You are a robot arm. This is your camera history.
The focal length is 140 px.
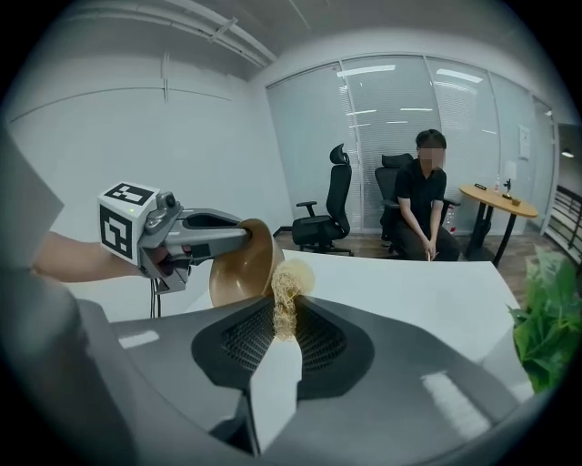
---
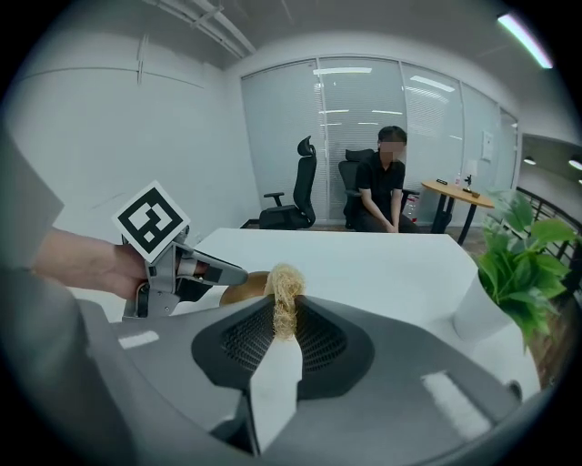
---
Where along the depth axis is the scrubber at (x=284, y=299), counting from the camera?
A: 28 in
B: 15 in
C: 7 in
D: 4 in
D
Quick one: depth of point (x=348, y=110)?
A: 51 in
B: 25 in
A
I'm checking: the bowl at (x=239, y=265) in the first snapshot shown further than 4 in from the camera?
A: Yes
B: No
A
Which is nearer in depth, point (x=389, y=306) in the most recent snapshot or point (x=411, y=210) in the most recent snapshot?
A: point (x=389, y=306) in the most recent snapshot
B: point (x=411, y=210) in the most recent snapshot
A
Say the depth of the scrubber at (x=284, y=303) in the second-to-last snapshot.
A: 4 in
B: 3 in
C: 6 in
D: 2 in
A
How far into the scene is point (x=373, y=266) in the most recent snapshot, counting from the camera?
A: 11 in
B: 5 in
A
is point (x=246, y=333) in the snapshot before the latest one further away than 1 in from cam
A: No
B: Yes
B
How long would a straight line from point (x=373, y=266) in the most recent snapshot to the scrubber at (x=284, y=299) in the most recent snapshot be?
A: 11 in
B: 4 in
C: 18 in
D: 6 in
A
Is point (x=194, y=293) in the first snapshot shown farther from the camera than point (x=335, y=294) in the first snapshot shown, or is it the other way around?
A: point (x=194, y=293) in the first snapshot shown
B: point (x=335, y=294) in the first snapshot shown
A
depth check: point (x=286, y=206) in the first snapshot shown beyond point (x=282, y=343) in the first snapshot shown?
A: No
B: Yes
B
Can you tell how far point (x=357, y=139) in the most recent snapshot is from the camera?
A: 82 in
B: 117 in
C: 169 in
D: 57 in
D
